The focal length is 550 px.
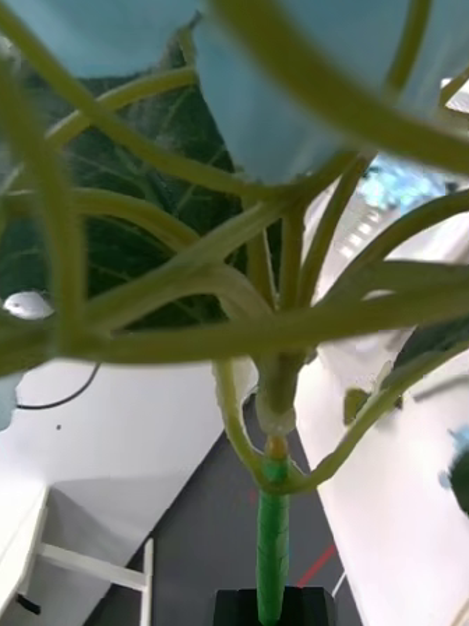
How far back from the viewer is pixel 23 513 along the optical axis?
10.131 ft

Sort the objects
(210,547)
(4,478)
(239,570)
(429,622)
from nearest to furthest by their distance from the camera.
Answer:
(429,622)
(239,570)
(210,547)
(4,478)

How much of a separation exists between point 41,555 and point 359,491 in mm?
2672

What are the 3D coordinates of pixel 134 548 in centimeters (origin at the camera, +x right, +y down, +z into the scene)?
(-61.5, 145.4, 335.8)

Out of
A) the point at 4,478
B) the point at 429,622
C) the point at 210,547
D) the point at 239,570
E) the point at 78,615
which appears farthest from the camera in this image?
the point at 78,615

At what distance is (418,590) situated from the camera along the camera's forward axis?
1.728ft

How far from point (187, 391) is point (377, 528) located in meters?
2.36

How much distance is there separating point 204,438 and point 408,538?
2584 mm

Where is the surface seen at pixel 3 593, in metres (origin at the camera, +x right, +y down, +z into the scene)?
(-1.157, 1.405, 2.734)

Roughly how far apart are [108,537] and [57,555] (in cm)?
43.2

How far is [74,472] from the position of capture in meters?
3.03

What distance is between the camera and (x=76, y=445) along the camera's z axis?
116.50 inches

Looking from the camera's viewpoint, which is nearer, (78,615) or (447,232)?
(447,232)

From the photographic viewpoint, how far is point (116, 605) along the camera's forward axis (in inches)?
130.33

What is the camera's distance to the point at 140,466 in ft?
10.13

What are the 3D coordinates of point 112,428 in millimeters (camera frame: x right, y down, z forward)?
(-652, 619, 2951)

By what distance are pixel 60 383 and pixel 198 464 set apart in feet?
3.02

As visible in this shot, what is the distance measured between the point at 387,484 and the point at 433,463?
0.07 m

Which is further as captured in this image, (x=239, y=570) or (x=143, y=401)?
(x=143, y=401)

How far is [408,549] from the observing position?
1.842ft

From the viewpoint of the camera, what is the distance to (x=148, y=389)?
2887 millimetres

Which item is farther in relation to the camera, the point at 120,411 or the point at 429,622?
the point at 120,411

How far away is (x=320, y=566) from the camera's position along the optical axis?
1.87 metres
